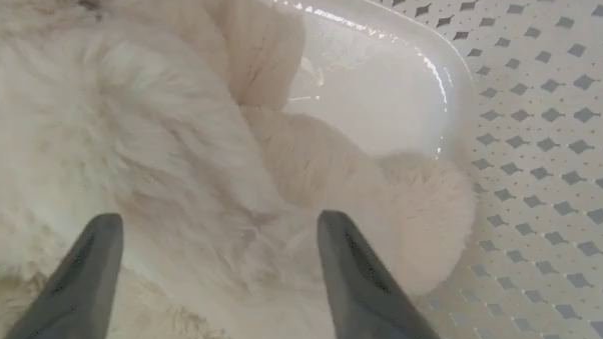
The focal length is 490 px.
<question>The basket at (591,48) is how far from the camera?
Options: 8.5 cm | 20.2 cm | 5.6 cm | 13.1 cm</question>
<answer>20.2 cm</answer>
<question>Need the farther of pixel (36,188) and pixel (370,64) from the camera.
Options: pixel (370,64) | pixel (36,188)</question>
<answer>pixel (370,64)</answer>
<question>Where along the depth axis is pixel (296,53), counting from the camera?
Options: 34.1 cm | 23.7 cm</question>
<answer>23.7 cm</answer>
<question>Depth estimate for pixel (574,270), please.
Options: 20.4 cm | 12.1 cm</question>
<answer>20.4 cm</answer>
